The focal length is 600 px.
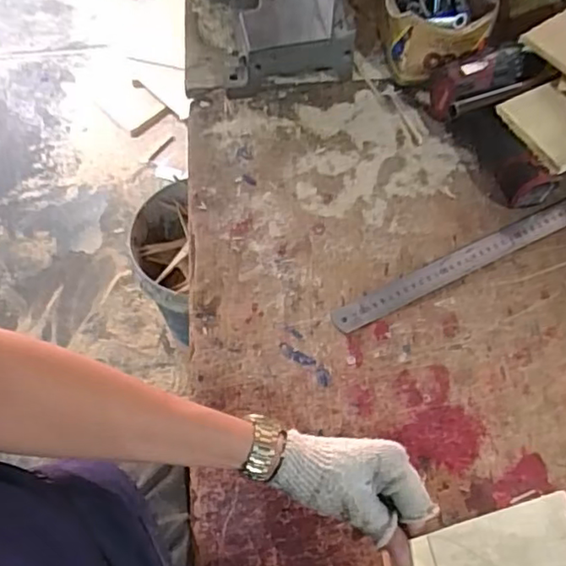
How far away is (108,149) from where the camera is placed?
67.54 inches

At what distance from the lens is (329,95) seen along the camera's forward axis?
2.680 ft

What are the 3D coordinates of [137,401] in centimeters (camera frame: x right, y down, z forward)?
(-10.9, 8.9, 43.2)

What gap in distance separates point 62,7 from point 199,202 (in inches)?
59.19

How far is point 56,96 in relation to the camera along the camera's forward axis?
1.802m

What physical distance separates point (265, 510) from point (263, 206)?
1.162 feet

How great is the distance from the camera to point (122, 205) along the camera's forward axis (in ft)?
5.355

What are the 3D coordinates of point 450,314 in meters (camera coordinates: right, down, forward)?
(0.181, 0.038, 0.662)

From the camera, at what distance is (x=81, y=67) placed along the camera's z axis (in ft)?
6.102

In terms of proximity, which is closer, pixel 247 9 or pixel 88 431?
pixel 88 431

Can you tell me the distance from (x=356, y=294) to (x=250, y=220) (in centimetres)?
15.4

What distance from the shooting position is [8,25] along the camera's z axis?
1896 mm

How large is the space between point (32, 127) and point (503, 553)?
1706 millimetres

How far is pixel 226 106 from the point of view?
805mm

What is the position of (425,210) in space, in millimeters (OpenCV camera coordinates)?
(164, -78, 730)

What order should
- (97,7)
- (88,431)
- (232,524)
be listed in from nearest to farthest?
1. (88,431)
2. (232,524)
3. (97,7)

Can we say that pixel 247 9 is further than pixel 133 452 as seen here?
Yes

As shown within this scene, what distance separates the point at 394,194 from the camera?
741mm

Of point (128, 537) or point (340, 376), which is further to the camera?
point (340, 376)

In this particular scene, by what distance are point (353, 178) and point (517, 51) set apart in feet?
0.772

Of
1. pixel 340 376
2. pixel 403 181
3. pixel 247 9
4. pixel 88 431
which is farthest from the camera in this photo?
pixel 247 9

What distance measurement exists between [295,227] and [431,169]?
18.0 cm

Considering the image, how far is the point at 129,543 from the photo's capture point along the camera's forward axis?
1.375 feet
